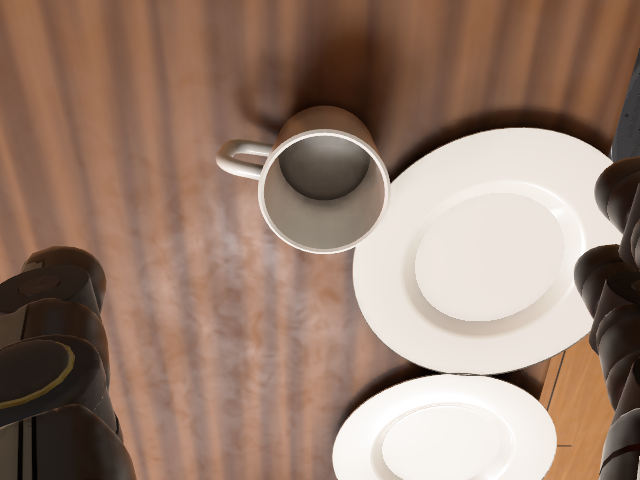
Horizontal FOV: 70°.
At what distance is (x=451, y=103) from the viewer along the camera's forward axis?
37.5 centimetres

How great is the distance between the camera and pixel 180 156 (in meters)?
0.397

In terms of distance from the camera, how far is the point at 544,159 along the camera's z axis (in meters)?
0.379

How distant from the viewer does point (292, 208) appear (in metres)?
0.370

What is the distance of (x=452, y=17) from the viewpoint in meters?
0.347

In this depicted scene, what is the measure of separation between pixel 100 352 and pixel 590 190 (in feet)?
1.322

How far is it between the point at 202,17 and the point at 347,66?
11.6 centimetres

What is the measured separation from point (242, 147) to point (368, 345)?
252 millimetres

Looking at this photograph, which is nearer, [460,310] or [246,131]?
[246,131]

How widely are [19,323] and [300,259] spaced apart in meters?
0.334

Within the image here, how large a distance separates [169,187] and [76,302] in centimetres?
29.9

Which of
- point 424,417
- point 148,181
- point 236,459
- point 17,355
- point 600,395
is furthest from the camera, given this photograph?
point 600,395

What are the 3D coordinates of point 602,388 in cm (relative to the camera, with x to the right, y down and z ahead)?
(103.4, 54.4, 168.0)

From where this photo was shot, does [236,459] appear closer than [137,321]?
No

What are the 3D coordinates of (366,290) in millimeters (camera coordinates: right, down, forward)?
(44, 48, 437)

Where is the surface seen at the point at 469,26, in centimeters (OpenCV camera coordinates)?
(11.4, -16.3, 35.0)

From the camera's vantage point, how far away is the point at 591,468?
1.875 meters

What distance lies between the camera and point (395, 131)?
0.386 m

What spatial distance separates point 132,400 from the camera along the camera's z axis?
1.730 feet

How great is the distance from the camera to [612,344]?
11.6 centimetres

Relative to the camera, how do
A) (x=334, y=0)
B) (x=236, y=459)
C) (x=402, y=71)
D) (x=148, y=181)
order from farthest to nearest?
1. (x=236, y=459)
2. (x=148, y=181)
3. (x=402, y=71)
4. (x=334, y=0)

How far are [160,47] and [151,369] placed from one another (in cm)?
33.4

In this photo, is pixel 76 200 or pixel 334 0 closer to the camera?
pixel 334 0
